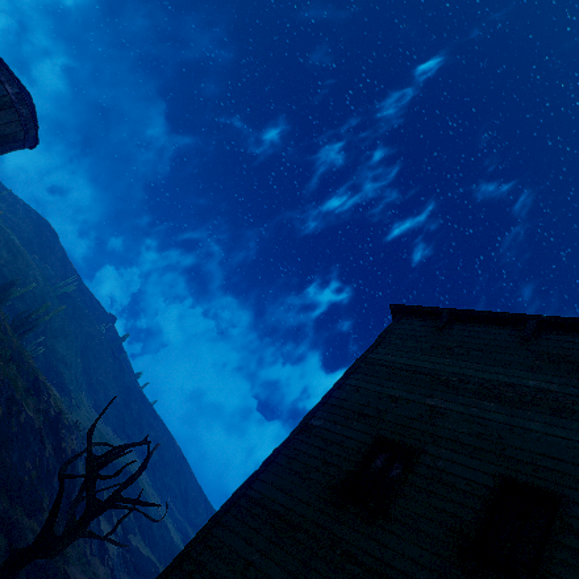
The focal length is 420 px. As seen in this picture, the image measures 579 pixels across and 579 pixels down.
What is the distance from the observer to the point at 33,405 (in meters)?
26.1

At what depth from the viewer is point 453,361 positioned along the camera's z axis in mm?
8586

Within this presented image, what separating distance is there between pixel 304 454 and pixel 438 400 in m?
2.67

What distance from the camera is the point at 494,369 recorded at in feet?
26.3

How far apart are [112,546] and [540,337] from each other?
39.1m

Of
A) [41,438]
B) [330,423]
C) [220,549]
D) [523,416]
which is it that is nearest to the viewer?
[220,549]

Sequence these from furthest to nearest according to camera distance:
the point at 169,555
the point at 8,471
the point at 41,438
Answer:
the point at 169,555 > the point at 41,438 > the point at 8,471

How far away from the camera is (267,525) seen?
6.29m

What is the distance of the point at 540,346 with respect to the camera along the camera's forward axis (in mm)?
8218

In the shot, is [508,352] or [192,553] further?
[508,352]

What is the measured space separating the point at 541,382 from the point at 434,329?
2.71 meters

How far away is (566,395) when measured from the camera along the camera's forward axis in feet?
22.8

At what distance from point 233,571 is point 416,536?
2660 mm

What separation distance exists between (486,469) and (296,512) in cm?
294

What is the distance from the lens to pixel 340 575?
17.3ft

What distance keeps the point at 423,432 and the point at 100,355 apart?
8095cm

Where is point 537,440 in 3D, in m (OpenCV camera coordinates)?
(3.77, 2.31, 6.34)

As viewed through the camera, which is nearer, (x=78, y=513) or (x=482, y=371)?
(x=482, y=371)

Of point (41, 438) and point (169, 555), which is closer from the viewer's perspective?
point (41, 438)

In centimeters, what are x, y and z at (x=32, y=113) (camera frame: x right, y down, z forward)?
(-749, -505, 1255)

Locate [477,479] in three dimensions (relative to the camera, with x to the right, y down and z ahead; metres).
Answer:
(2.74, 2.79, 6.00)

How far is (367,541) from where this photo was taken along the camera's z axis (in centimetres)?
561

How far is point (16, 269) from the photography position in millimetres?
54900
